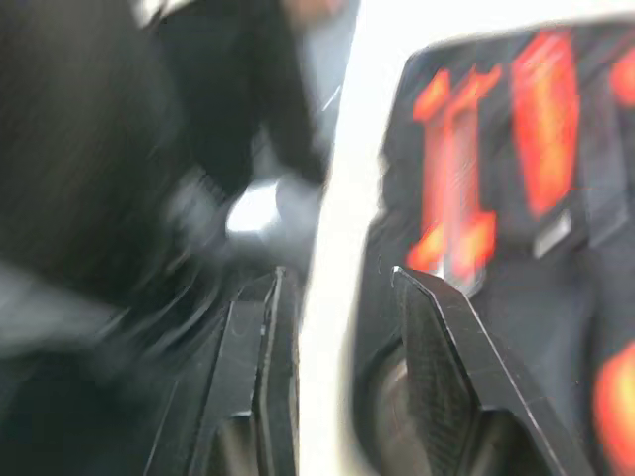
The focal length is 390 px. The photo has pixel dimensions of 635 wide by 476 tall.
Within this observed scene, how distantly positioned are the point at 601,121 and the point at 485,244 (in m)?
0.085

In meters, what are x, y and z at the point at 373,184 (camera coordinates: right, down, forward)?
(0.032, -0.031, 0.224)

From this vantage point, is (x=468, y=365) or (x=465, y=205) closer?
(x=468, y=365)

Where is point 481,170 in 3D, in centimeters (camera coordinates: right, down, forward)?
(8.0, -3.3, 18.8)

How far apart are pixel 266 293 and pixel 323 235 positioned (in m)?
0.139

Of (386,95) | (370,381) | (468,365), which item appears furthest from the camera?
(386,95)

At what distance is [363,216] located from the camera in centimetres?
21.4

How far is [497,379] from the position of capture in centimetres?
6.0

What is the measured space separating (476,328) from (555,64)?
204 millimetres

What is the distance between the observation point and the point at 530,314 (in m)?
0.146

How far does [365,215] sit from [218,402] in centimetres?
16.6

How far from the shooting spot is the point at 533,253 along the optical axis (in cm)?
16.0

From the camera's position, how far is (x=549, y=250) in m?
0.158

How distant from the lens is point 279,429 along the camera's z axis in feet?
0.199

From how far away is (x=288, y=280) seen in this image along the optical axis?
0.085m

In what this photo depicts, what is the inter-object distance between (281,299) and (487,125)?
0.173 m

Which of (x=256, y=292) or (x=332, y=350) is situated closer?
(x=256, y=292)

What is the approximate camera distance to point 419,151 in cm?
20.8

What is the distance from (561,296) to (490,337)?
10.2 cm

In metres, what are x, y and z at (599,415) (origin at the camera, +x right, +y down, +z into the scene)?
(0.087, 0.055, 0.118)

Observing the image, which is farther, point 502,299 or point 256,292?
point 502,299

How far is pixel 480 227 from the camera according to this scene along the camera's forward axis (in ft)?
0.566

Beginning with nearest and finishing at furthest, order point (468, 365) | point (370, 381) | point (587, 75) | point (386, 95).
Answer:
point (468, 365)
point (370, 381)
point (587, 75)
point (386, 95)
